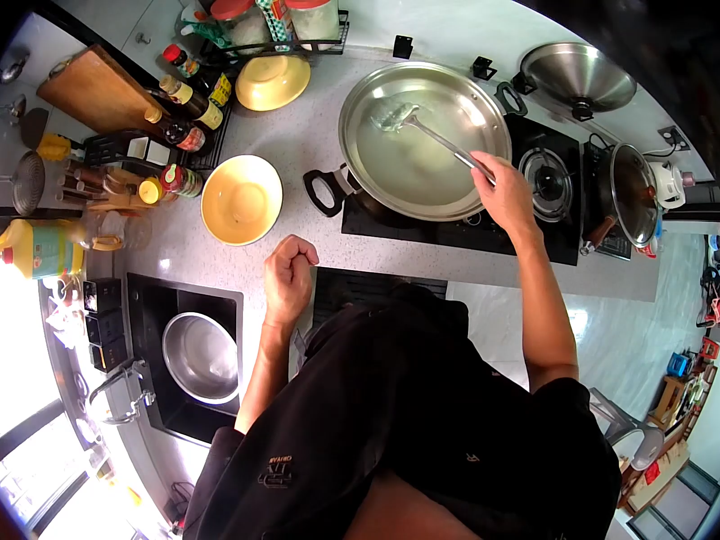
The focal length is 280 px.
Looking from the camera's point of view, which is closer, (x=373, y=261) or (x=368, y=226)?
(x=373, y=261)

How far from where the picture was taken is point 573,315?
318.3 centimetres

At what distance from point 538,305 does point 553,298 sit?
2.6cm

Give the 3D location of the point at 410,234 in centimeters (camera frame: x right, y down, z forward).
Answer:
(16.0, -11.3, 86.8)

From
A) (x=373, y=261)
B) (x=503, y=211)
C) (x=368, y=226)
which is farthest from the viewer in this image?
(x=368, y=226)

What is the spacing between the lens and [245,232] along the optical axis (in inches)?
25.62

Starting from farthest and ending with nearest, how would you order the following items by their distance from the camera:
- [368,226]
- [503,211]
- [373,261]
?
1. [368,226]
2. [373,261]
3. [503,211]

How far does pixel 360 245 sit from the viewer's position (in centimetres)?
66.2

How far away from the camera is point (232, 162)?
601 millimetres

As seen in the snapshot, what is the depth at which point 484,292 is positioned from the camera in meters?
1.516

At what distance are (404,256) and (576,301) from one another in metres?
1.772

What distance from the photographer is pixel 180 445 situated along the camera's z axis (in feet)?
2.449

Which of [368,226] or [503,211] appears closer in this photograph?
[503,211]

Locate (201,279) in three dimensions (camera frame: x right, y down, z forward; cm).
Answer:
(-42.9, 2.4, 66.2)

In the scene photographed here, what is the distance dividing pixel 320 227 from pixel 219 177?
0.284 metres

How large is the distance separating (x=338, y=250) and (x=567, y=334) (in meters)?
0.516

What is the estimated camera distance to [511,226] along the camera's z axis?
1.191 ft

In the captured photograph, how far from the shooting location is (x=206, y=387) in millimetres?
850

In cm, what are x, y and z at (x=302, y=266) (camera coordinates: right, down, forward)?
(-8.1, -0.5, 38.3)

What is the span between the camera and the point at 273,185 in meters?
0.644

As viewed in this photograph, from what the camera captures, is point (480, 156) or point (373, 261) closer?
point (480, 156)

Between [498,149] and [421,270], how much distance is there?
34.9 centimetres

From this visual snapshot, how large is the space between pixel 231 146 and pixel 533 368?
0.832 metres
